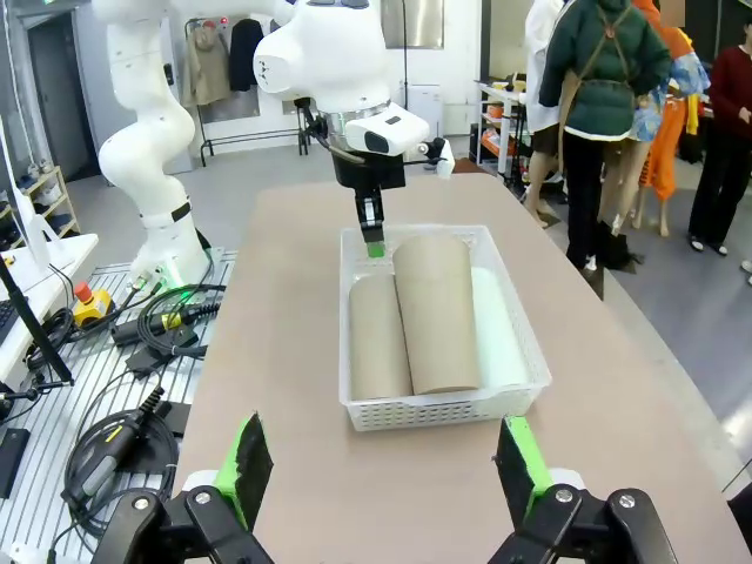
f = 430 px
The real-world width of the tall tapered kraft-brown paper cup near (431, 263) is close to 7.0 cm.
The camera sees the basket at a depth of 41.1 cm.
